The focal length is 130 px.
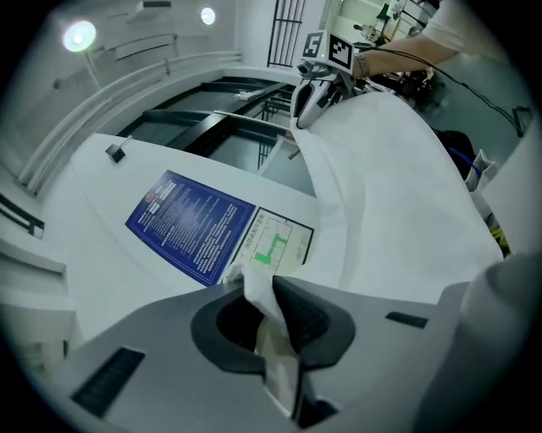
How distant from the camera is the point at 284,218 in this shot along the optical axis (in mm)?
449

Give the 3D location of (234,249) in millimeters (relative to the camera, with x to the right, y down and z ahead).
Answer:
(-109, 112, 379)

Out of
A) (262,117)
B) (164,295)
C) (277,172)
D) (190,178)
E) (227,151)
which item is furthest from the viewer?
(262,117)

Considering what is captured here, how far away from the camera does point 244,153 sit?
1218 mm

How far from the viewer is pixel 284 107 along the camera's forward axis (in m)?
1.596

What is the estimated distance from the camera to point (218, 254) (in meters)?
0.366

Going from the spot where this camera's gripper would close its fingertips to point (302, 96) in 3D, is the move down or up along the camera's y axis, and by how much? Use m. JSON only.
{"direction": "up", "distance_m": 0.299}

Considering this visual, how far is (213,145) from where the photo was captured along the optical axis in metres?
1.190

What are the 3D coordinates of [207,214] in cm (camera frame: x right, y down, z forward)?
(-21.3, 0.3, 41.7)

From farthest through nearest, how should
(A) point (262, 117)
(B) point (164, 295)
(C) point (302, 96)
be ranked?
1. (A) point (262, 117)
2. (B) point (164, 295)
3. (C) point (302, 96)

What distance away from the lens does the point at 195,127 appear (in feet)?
3.505

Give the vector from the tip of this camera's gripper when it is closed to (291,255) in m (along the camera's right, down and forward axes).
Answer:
(0.062, 0.081, 0.284)

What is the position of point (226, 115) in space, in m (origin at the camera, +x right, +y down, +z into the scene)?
(-0.492, -1.124, 1.214)

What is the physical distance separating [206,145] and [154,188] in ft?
2.914

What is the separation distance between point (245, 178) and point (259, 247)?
28.3 centimetres

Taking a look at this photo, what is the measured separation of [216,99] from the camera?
197.4 cm

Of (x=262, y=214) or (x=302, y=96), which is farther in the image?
(x=262, y=214)

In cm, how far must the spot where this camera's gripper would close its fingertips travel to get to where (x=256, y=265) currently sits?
28.3

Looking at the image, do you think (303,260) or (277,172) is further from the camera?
(277,172)

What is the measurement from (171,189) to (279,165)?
35.19 inches

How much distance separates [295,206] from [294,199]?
0.036m

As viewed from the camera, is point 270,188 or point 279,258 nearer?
point 279,258

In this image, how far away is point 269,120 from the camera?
4.830ft

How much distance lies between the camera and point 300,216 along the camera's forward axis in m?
0.461

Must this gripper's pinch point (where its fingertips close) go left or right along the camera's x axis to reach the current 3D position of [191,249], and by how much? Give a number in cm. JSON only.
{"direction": "left", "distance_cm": 25.3}

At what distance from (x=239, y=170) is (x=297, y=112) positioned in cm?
35.9

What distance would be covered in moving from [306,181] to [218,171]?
0.779m
